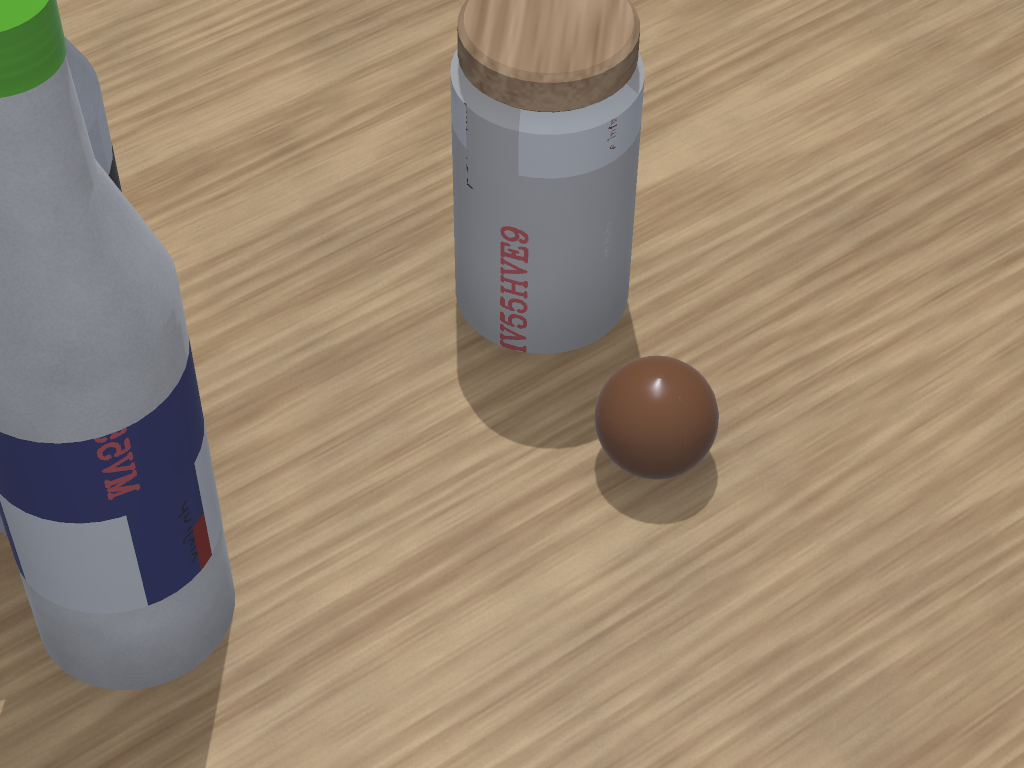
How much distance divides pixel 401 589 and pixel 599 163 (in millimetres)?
145

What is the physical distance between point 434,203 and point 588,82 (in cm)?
15.1

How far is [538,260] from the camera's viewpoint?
0.606 metres

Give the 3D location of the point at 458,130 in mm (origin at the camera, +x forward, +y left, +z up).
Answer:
(588, 17, 79)

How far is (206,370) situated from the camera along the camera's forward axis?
641mm

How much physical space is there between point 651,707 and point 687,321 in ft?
0.518

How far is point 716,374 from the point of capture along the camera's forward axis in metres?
0.641

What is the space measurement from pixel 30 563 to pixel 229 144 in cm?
24.5

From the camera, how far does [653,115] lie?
0.730 metres

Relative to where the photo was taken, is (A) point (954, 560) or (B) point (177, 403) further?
(A) point (954, 560)

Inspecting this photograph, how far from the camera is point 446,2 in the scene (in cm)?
77.7

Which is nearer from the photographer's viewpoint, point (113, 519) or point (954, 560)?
point (113, 519)

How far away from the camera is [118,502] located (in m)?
0.492

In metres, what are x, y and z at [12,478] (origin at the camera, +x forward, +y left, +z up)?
(0.488, 0.130, -0.025)

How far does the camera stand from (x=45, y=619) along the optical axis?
54.3 centimetres

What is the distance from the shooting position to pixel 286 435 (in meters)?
0.622

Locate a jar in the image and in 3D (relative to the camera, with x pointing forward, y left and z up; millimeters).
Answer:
(545, 168), at (576, -10, 66)

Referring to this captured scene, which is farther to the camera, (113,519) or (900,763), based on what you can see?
(900,763)
